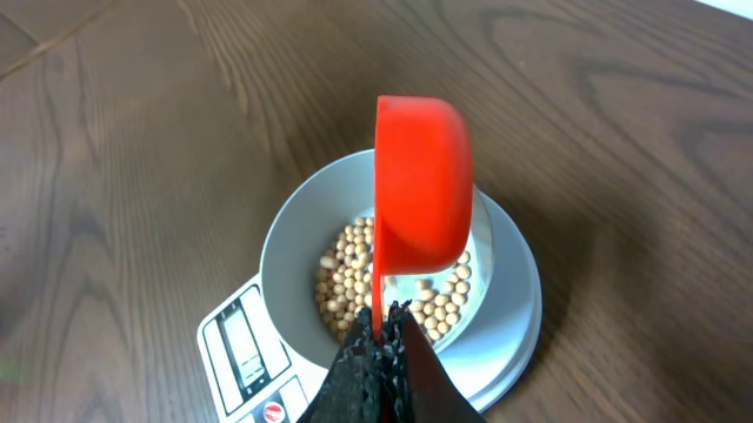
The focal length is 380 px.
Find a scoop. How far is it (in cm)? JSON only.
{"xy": [421, 148], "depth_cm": 11.3}
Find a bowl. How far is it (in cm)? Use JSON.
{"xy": [333, 199], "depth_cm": 23.0}
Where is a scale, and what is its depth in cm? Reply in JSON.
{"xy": [265, 382], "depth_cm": 23.8}
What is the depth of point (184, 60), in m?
0.515
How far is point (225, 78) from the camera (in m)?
0.459
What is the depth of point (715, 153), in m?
0.238
